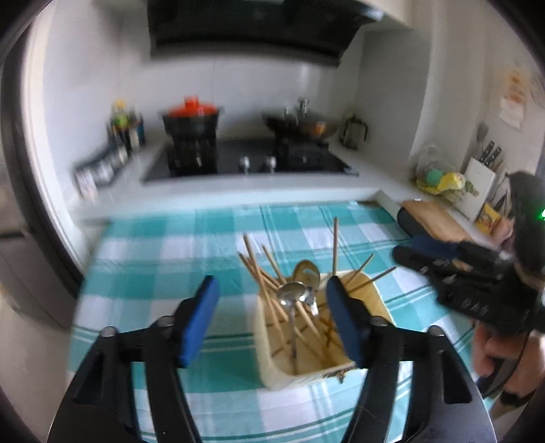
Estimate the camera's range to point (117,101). 636mm
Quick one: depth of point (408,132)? 701mm
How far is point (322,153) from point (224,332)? 732mm
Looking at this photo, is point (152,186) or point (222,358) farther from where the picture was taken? point (152,186)
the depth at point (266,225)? 536mm
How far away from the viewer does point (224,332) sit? 310mm
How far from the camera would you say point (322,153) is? 796mm
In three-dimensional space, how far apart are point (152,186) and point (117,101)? 576mm
